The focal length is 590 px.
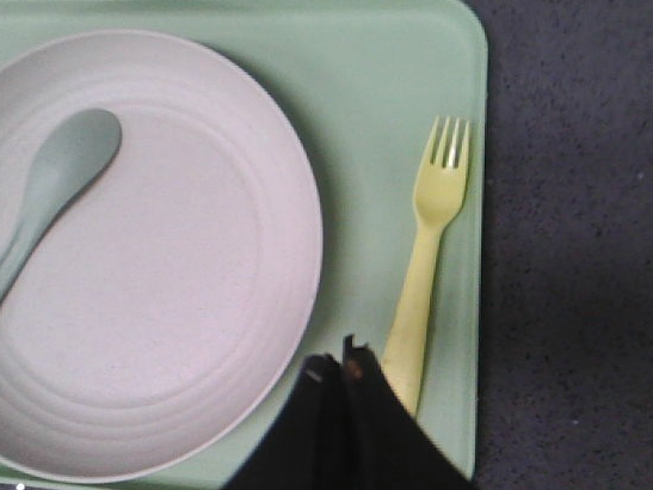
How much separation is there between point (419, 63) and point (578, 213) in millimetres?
112

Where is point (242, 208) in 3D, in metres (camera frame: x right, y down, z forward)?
(-0.044, -0.019, 0.311)

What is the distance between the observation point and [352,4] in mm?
314

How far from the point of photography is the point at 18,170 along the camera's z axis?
0.326 m

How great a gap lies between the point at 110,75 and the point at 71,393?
16.8 cm

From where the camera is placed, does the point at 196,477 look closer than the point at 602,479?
No

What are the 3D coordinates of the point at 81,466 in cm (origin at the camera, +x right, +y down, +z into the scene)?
(-11.6, 10.5, 28.2)

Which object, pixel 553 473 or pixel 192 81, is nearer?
pixel 553 473

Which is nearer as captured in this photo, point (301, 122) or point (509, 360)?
point (509, 360)

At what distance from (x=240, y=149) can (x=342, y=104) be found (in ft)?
0.196

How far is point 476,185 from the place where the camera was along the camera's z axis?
29.4cm

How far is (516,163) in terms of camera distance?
30.0cm

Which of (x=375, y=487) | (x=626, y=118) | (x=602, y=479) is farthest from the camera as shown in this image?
(x=626, y=118)

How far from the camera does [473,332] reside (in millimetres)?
281

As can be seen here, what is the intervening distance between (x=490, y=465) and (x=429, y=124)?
0.170 meters

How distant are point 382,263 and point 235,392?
0.097m

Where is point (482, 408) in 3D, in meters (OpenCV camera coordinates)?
(0.075, 0.078, 0.284)

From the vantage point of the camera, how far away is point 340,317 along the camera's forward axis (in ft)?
0.977

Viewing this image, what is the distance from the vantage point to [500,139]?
30.2cm

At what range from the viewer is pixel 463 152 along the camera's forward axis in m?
0.297

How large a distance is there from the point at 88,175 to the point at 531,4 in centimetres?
25.0

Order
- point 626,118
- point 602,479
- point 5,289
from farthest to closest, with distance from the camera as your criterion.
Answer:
point 5,289
point 626,118
point 602,479

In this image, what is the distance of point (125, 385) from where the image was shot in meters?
0.306
